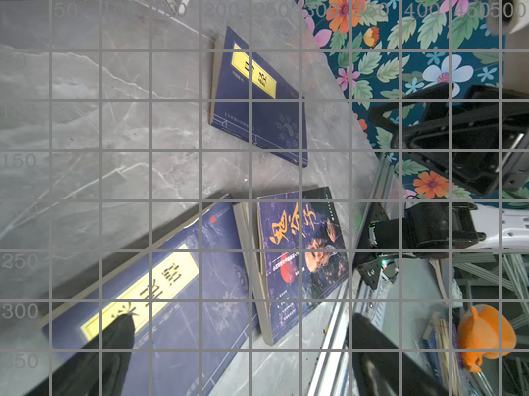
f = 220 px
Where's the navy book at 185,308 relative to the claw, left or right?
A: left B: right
A: left
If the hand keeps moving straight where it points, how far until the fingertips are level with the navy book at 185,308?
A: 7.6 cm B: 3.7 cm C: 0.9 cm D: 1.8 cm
A: 7.6 cm
